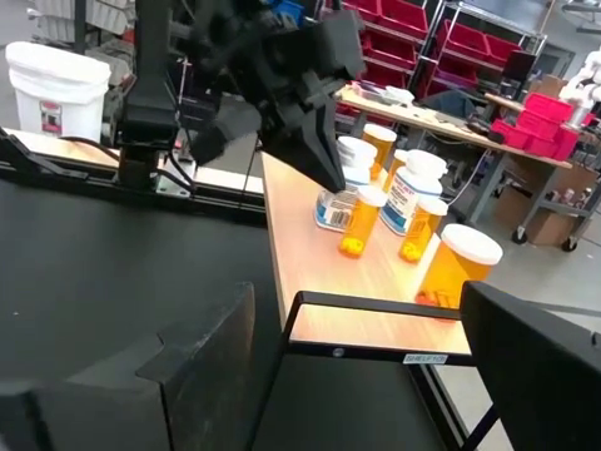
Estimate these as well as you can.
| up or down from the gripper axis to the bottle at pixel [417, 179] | down |
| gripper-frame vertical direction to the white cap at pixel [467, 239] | down |
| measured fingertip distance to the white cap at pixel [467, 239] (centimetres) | 22 |
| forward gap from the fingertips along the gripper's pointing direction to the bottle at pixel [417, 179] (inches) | 12 |
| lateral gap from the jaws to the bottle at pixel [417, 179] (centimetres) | 9 to the right |
